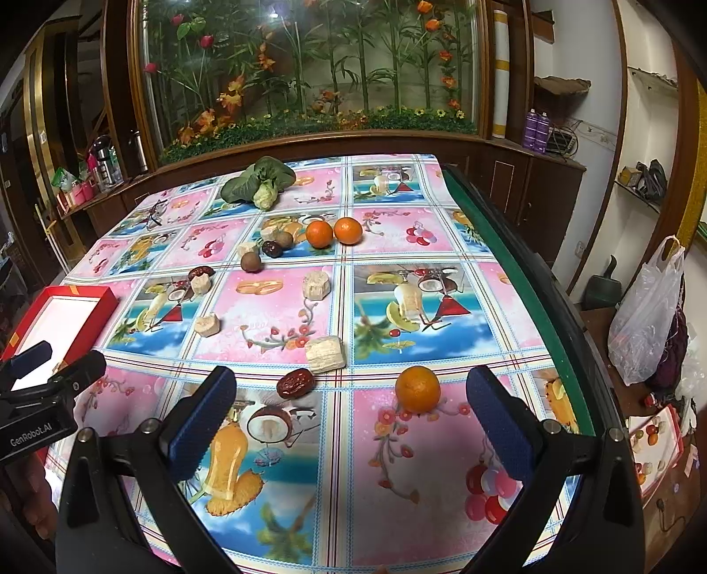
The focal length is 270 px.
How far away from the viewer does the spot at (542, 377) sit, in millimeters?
165

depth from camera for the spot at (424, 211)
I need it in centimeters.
38

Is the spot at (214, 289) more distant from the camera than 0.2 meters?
Yes.

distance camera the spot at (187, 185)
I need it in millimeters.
532

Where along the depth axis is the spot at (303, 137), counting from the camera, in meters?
1.05

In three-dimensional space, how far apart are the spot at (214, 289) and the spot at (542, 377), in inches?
13

